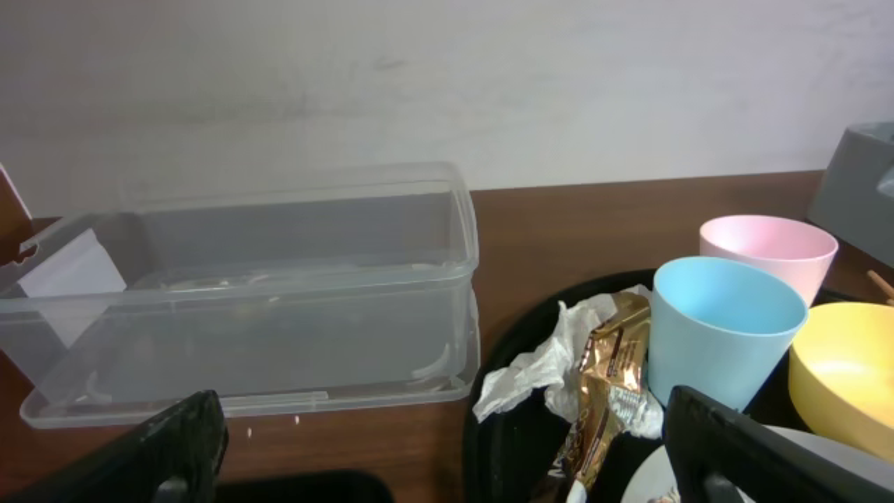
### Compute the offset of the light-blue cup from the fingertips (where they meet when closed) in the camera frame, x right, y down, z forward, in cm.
(18.4, 0.3, 20.0)

